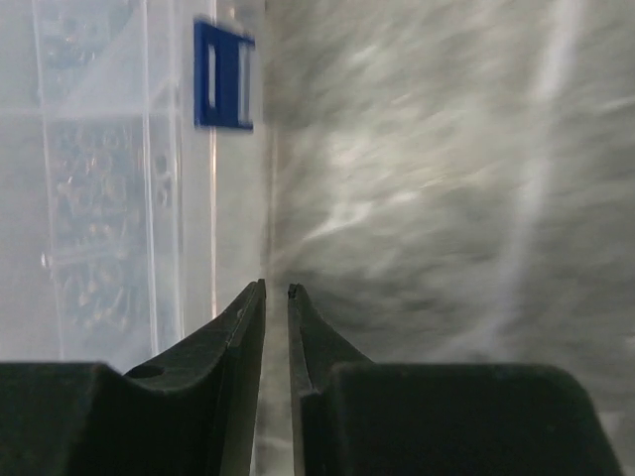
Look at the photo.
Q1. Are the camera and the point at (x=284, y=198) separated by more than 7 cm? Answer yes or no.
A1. yes

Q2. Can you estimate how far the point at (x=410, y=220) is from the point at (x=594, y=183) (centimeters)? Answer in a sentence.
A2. The actual distance between the point at (x=594, y=183) and the point at (x=410, y=220) is close to 5 cm.

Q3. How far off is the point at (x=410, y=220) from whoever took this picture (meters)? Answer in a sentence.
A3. In camera coordinates, the point at (x=410, y=220) has a depth of 0.13 m.

